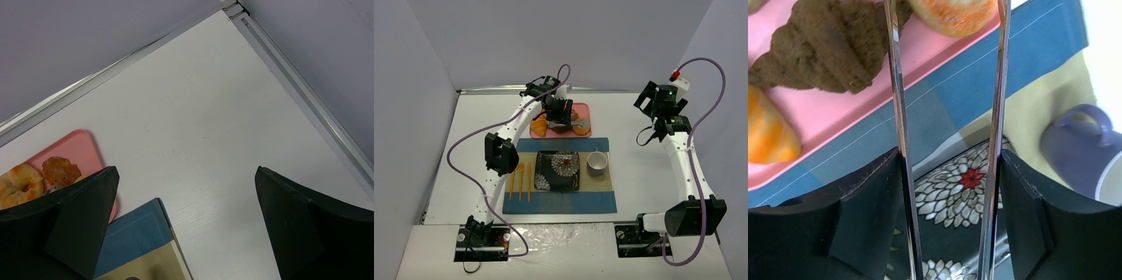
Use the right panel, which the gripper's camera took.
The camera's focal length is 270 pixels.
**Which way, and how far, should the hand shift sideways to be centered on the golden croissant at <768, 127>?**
left 5.3 in

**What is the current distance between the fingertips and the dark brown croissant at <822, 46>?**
4.5 in

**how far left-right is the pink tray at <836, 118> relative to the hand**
left 4.1 in

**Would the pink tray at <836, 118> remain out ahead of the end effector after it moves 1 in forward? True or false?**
true

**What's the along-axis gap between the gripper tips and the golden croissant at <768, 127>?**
1.3 in

